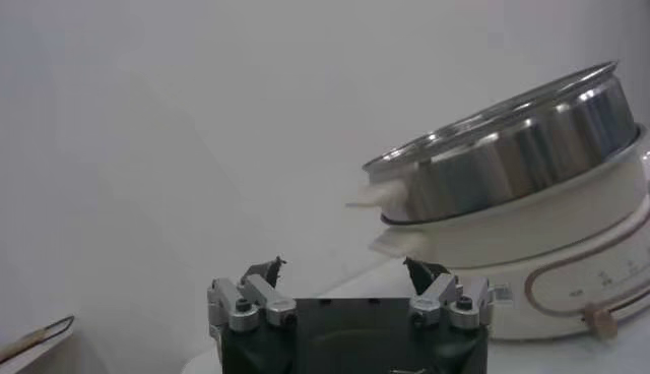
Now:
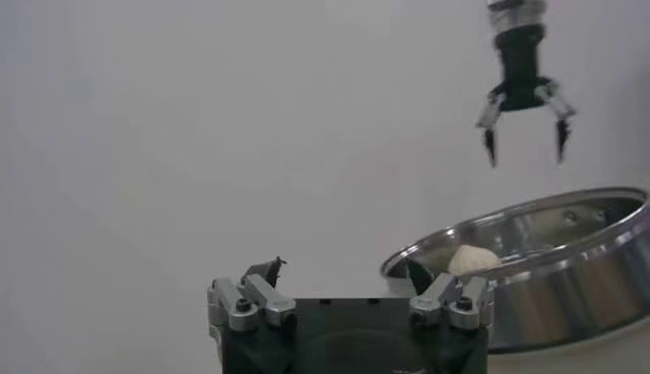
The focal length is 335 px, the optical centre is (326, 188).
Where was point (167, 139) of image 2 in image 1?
[132, 63]
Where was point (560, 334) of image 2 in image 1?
[524, 188]
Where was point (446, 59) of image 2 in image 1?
out of view
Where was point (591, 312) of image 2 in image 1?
[553, 164]
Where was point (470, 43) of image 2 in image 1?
out of view
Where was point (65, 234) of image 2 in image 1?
[36, 166]
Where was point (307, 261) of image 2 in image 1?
[288, 183]
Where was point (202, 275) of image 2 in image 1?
[185, 201]
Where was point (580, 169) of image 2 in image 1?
hidden
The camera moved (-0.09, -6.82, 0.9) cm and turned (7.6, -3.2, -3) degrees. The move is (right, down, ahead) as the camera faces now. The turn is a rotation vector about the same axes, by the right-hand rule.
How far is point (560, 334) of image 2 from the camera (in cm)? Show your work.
In image 1: (524, 188)
Lens distortion: small
Without the rotation = (524, 188) rotated by (-7.6, 3.2, 3) degrees = (551, 245)
Parallax in y = 245 - 334 = -89 px
Pixels from centre = 245 - 188 = 57 px
Depth = (focal length × move down - pixels from centre × move ahead) / parallax = (335 × (-6.82) - 57 × 0.9) / (-89) = (-2284.7 - 51.3) / (-89) = -2336 / (-89) = 26.2 cm
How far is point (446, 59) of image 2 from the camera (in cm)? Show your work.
In image 1: out of view, so can't triangulate
Depth ≈ 73.0 cm
